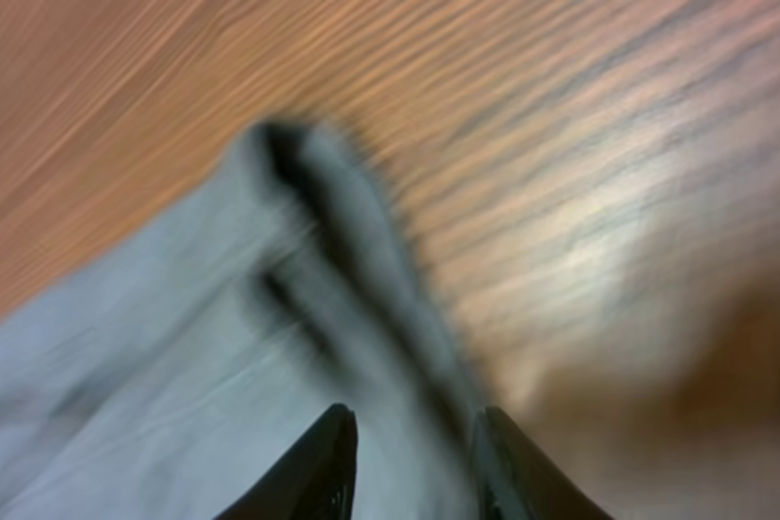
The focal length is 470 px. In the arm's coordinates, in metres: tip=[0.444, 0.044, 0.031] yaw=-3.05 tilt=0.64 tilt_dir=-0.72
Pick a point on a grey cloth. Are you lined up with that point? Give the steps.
Grey cloth: at (146, 384)
Spot straight below the gripper: (482, 383)
Offset right in the picture ≈ -0.158 m
Offset up in the picture ≈ -0.021 m
Picture right, in the arm's axes = (cos(yaw), sin(yaw)) = (cos(-3.05), sin(-3.05)) = (-0.996, -0.091)
Picture up, in the arm's axes = (-sin(yaw), cos(yaw)) = (0.091, -0.996)
Move = offset right × picture right + offset up × picture up = -0.158 × (-0.996, -0.091) + (-0.021) × (0.091, -0.996) = (0.155, 0.035) m
Goal = tip + move = (0.444, 0.044) + (0.155, 0.035) = (0.599, 0.079) m
Distance to move = √(0.155² + 0.035²) = 0.159 m
Lined up (within 0.02 m)? 0.159 ≥ 0.02, so no
